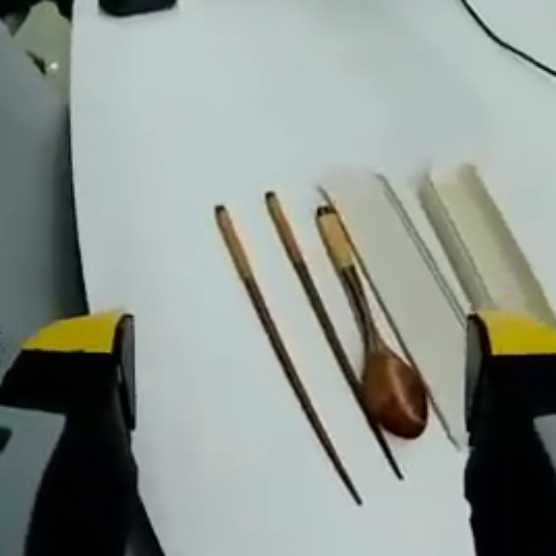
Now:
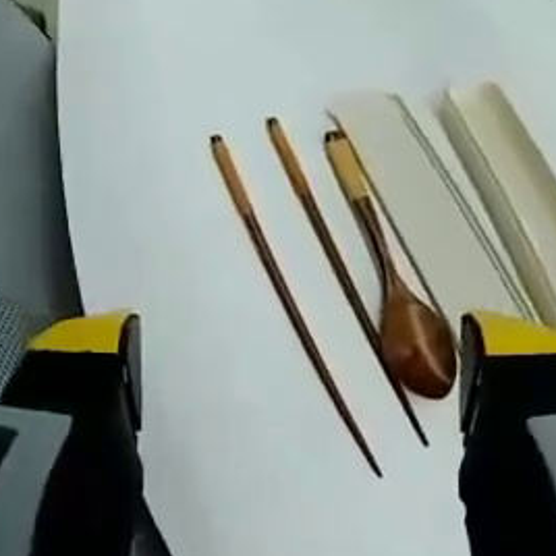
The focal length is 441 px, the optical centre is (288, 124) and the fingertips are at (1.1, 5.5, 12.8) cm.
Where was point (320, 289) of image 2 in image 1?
[311, 345]
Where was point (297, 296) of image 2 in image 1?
[290, 350]
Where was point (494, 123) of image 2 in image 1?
[469, 202]
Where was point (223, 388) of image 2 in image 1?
[222, 426]
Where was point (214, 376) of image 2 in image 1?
[215, 415]
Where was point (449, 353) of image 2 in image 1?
[422, 400]
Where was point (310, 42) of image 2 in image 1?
[304, 121]
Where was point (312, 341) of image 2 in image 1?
[302, 388]
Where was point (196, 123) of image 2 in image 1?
[200, 193]
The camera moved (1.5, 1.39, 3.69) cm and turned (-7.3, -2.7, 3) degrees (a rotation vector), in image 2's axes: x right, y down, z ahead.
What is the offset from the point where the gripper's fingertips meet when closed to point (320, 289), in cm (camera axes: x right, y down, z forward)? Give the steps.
Same point in image 1: (311, 345)
Lens distortion: large, but it mostly cancels out here
With the camera's turn undone = (311, 345) rotated by (7.3, 2.7, -3) degrees = (340, 277)
Parallax in x = 340 - 320 = 20 px
Pixels from centre = 340 - 288 = 52 px
Depth = (focal length * move right - pixels from centre * move ahead) / parallax = (441 * 1.5 - 52 * 3.69) / 20 = (661.5 - 191.88) / 20 = 469.62 / 20 = 23.5 cm
Right of the camera ≈ 1.8 cm
Down from the camera ≈ 9.3 cm
From the fingertips = (right, down, depth) - fingertips = (1.8, 9.3, 23.5) - (1.1, 5.5, 12.8) = (0.7, 3.8, 10.7) cm
Between the fingers? no
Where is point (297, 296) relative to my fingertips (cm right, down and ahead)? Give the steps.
Same point in image 1: (290, 350)
Lens distortion: large, but it mostly cancels out here
With the camera's turn undone = (290, 350) rotated by (7.3, 2.7, -3) degrees = (320, 283)
Parallax in x = 320 - 297 = 23 px
Pixels from centre = 320 - 288 = 32 px
Depth = (focal length * move right - pixels from centre * move ahead) / parallax = (441 * 1.5 - 32 * 3.69) / 23 = (661.5 - 118.08) / 23 = 543.42 / 23 = 23.6 cm
Right of the camera ≈ 0.5 cm
Down from the camera ≈ 9.7 cm
From the fingertips = (right, down, depth) - fingertips = (0.5, 9.7, 23.6) - (1.1, 5.5, 12.8) = (-0.6, 4.2, 10.8) cm
Between the fingers? no
